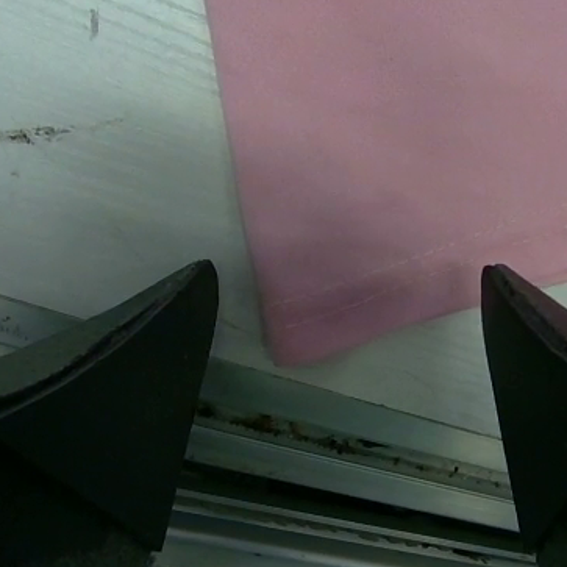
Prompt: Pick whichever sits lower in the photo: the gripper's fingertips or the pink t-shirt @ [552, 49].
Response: the gripper's fingertips

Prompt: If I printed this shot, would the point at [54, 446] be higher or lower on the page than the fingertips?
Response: lower

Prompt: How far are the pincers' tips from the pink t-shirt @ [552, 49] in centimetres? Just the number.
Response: 8.4

